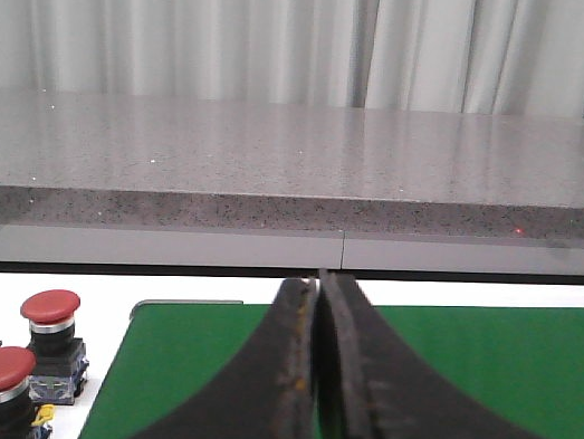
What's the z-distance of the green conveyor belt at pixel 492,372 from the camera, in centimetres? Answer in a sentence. From where the picture was taken, the green conveyor belt at pixel 492,372 is about 34.7 centimetres away.
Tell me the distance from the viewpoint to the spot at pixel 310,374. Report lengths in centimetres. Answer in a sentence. The estimated depth of the spot at pixel 310,374 from the camera is 9.3 centimetres.
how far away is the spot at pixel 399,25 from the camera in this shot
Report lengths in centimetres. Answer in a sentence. The spot at pixel 399,25 has a depth from the camera of 104.6 centimetres.
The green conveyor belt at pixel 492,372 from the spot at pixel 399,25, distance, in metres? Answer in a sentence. From the green conveyor belt at pixel 492,372 to the spot at pixel 399,25 it is 0.850 metres.
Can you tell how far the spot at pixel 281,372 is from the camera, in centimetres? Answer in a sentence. The spot at pixel 281,372 sits 8.1 centimetres from the camera.
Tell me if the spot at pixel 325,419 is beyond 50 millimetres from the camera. Yes.
